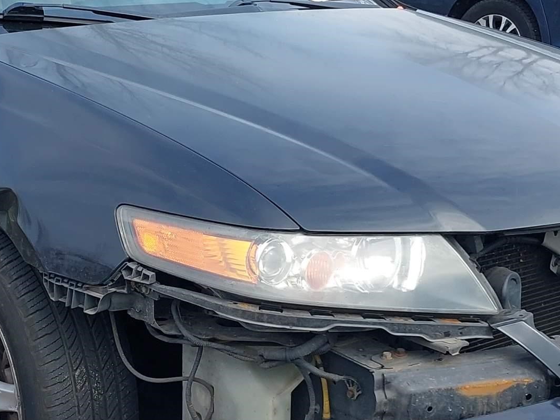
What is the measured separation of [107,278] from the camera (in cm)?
216

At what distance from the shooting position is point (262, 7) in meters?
3.31

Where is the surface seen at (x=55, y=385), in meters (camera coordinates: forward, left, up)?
(2.33, 0.44, -0.34)

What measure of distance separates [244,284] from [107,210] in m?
0.32

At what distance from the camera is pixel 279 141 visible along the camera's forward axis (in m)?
2.29

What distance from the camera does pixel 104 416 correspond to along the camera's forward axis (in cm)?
236

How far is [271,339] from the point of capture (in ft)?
6.86

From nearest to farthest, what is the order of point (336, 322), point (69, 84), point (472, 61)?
point (336, 322), point (69, 84), point (472, 61)

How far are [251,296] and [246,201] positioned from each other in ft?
0.56

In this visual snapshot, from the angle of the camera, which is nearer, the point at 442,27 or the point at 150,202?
the point at 150,202

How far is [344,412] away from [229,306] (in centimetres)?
26

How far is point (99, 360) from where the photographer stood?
2357mm

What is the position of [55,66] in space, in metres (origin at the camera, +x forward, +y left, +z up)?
(2.57, 0.48, 0.31)

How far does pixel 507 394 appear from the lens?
2100 mm

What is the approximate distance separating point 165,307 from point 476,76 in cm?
105

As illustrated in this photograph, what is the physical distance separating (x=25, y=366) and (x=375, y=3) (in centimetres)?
181

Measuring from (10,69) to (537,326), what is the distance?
1202mm

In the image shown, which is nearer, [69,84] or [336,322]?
[336,322]

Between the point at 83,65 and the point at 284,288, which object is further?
the point at 83,65

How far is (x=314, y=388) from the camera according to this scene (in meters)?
2.08

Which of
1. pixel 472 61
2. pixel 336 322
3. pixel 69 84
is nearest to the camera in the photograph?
pixel 336 322

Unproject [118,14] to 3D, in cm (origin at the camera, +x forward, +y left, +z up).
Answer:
(302, 41, 49)

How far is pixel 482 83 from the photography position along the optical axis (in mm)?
2769
